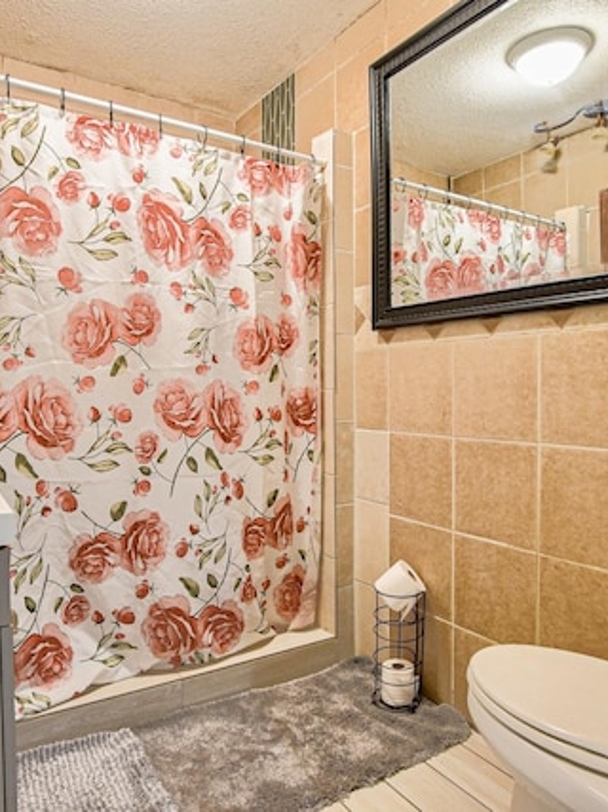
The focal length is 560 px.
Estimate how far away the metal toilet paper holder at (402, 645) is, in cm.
174.4
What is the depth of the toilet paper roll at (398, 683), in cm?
165.8
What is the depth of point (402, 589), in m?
1.681
